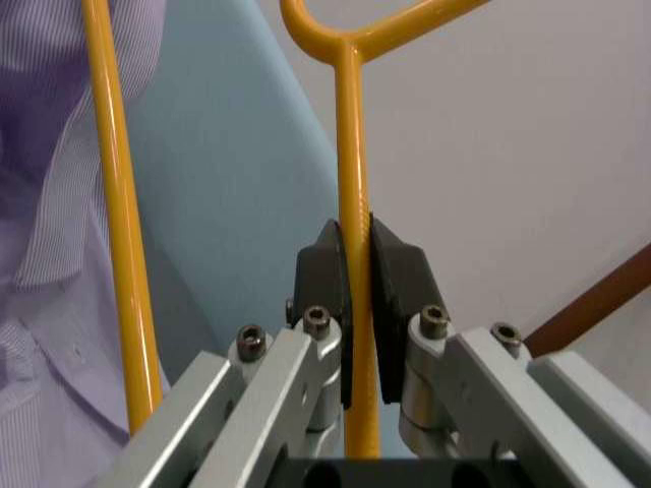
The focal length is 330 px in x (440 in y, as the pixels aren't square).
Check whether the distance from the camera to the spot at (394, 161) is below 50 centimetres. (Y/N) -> N.
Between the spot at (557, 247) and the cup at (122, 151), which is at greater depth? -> No cup in this image.
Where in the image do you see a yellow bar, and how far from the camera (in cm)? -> (351, 193), 12.1 centimetres
